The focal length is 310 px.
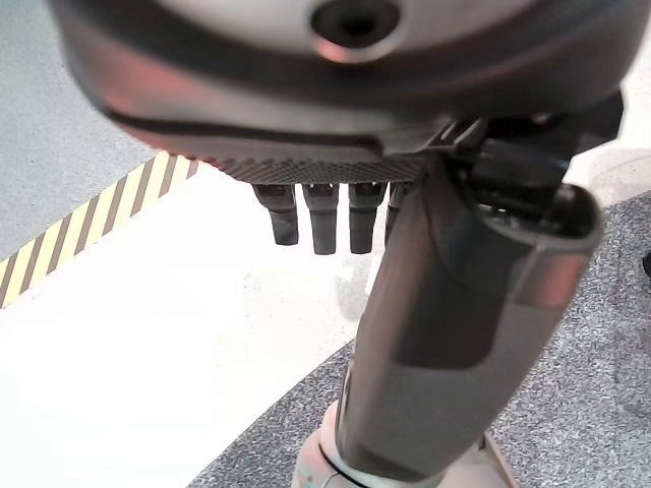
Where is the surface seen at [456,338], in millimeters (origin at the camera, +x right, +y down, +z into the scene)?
(23, 17, 63)

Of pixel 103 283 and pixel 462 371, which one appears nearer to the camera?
pixel 462 371

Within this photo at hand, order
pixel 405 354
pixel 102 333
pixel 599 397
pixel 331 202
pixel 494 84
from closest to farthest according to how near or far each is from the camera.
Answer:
1. pixel 494 84
2. pixel 405 354
3. pixel 331 202
4. pixel 599 397
5. pixel 102 333

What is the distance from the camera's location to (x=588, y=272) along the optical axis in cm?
50.2

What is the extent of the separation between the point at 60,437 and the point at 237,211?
1.617 feet

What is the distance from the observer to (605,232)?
0.51 m

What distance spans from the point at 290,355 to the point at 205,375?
5.83 inches

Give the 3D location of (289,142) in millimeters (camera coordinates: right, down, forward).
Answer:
(-11, -24, 65)

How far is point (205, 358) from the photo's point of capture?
530 mm

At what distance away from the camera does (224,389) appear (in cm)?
51.8

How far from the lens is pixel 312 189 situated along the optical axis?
13.7cm

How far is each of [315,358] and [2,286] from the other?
2.037 ft

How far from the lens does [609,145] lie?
54.0 centimetres

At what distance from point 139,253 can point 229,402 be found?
31.3cm

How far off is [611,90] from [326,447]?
0.444 ft

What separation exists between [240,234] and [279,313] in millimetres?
160

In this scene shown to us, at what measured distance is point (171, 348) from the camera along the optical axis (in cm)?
53.7

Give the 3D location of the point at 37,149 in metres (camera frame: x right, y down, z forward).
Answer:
(-0.625, -0.216, 0.626)

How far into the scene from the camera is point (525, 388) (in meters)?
0.47

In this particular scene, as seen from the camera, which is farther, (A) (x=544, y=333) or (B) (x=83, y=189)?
(B) (x=83, y=189)

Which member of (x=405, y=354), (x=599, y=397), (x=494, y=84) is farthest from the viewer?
(x=599, y=397)

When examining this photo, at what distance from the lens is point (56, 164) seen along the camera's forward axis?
2.019 feet

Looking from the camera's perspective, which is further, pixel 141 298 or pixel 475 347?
pixel 141 298
